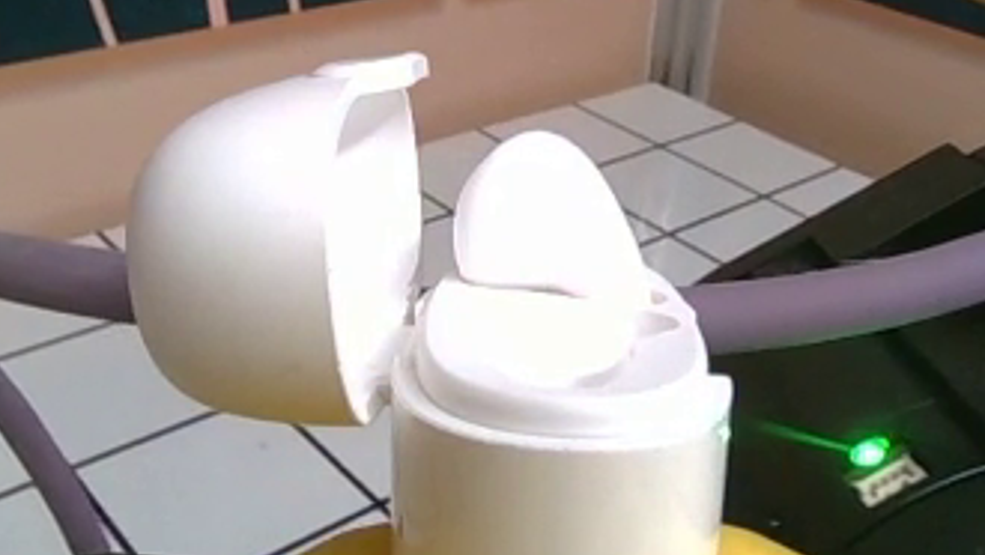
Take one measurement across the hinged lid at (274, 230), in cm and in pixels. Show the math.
True span ≈ 2.1 cm
Edge pixels: (271, 418), (278, 81)
Apparent span = √((278 − 271)² + (418 − 81)²) = 337 px
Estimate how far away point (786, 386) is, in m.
0.15
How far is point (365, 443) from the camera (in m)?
0.56
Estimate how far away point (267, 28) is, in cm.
76.6
